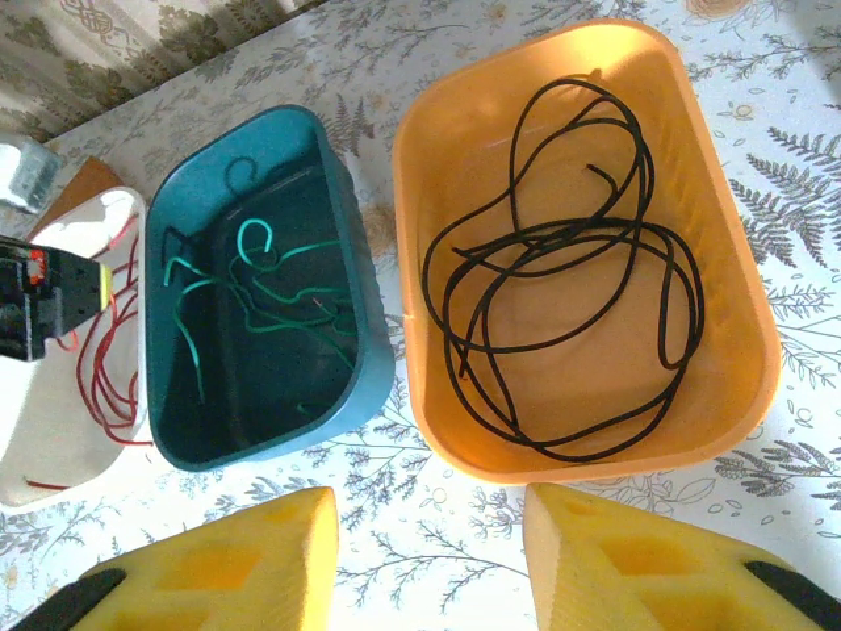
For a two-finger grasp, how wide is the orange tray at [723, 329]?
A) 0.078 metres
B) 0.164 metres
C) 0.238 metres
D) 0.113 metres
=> B
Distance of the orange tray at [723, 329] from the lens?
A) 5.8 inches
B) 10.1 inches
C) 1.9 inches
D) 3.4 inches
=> B
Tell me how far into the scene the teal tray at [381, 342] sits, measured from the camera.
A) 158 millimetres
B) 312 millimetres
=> B
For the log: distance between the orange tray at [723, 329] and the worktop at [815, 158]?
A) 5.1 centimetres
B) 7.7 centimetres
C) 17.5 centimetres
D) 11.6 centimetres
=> D
